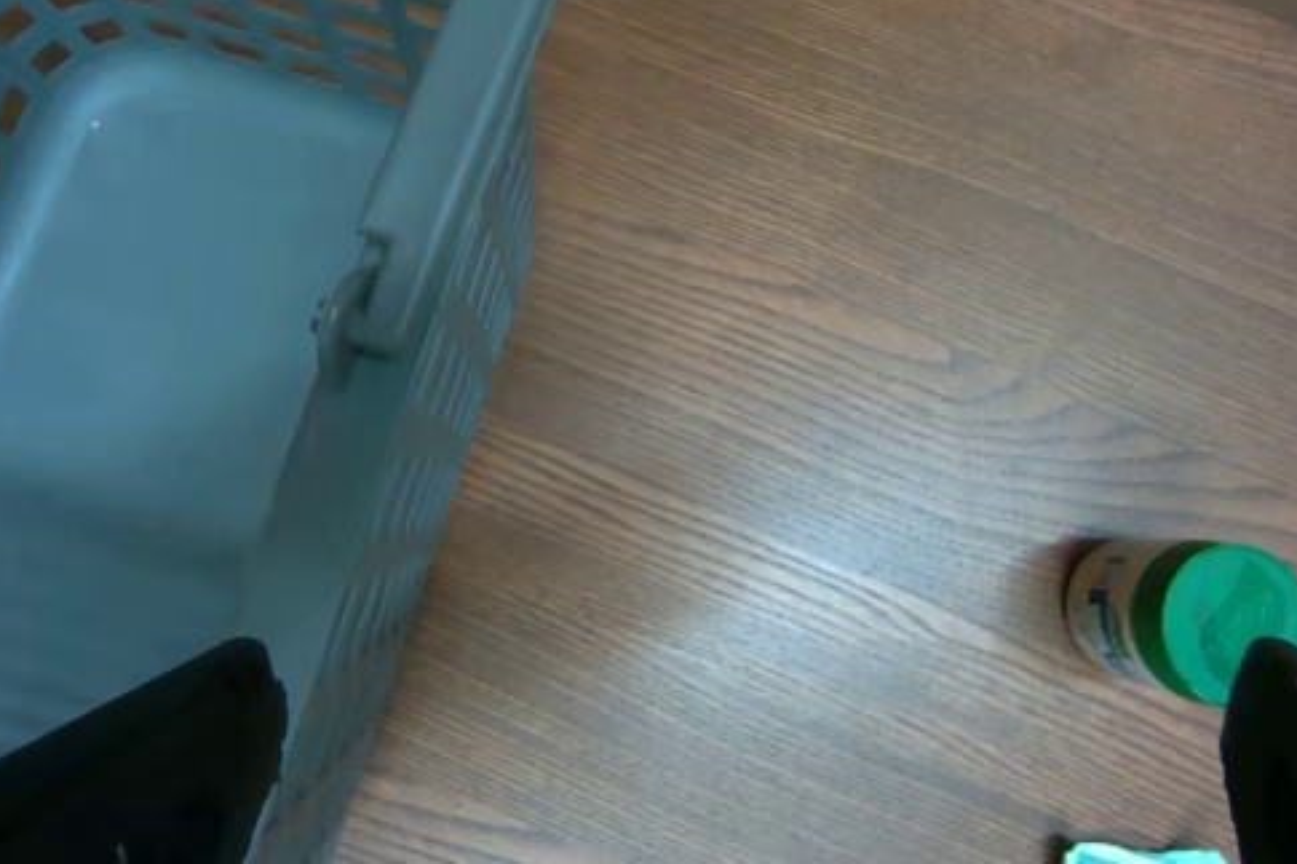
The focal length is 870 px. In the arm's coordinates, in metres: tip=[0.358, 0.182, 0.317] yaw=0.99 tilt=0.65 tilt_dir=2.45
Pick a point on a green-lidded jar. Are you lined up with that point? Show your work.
Green-lidded jar: at (1172, 600)
Going straight down, the gripper lands at: (647, 580)
Gap right in the image ≈ 0.173 m
Gap up in the image ≈ -0.001 m
Image right, in the arm's axes = (cos(yaw), sin(yaw)) = (cos(0.99), sin(0.99)) = (0.549, 0.836)
Image up, in the arm's axes = (-sin(yaw), cos(yaw)) = (-0.836, 0.549)
Move = gap right × image right + gap up × image up = 0.173 × (0.549, 0.836) + (-0.001) × (-0.836, 0.549) = (0.096, 0.144) m
Target = tip + move = (0.358, 0.182) + (0.096, 0.144) = (0.454, 0.326) m
Distance to move = √(0.096² + 0.144²) = 0.173 m
Lined up (within 0.02 m)? 0.173 ≥ 0.02, so no
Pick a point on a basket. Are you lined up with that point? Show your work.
Basket: at (191, 212)
Going straight down, the gripper lands at: (647, 580)
Gap right in the image ≈ -0.223 m
Gap up in the image ≈ 0.171 m
Image right, in the arm's axes = (cos(yaw), sin(yaw)) = (cos(0.99), sin(0.99)) = (0.549, 0.836)
Image up, in the arm's axes = (-sin(yaw), cos(yaw)) = (-0.836, 0.549)
Move = gap right × image right + gap up × image up = -0.223 × (0.549, 0.836) + 0.171 × (-0.836, 0.549) = (-0.265, -0.093) m
Target = tip + move = (0.358, 0.182) + (-0.265, -0.093) = (0.093, 0.089) m
Distance to move = √((-0.265)² + (-0.093)²) = 0.281 m
Lined up (within 0.02 m)? 0.281 ≥ 0.02, so no
